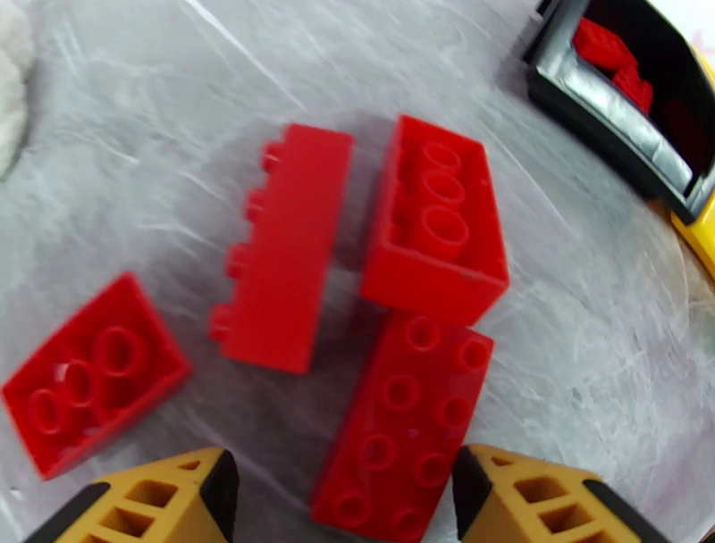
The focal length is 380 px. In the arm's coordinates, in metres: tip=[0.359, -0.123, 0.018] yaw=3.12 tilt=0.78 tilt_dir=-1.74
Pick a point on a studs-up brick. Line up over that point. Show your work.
Studs-up brick: pixel (407, 420)
Spot straight below the gripper: (355, 464)
Error right in the picture ≈ 0.012 m
Error up in the picture ≈ 0.012 m
Picture right, in the arm's axes = (cos(yaw), sin(yaw)) = (cos(3.12), sin(3.12)) = (-1.000, 0.022)
Picture up, in the arm's axes = (-sin(yaw), cos(yaw)) = (-0.022, -1.000)
Move = error right · picture right + error up · picture up = 0.012 · (-1.000, 0.022) + 0.012 · (-0.022, -1.000) = (-0.012, -0.012) m
Goal = tip + move = (0.359, -0.123) + (-0.012, -0.012) = (0.347, -0.135) m
Length of the move = √((-0.012)² + (-0.012)²) = 0.017 m
Lined up before the move (within 0.02 m)? 0.017 < 0.02, so yes
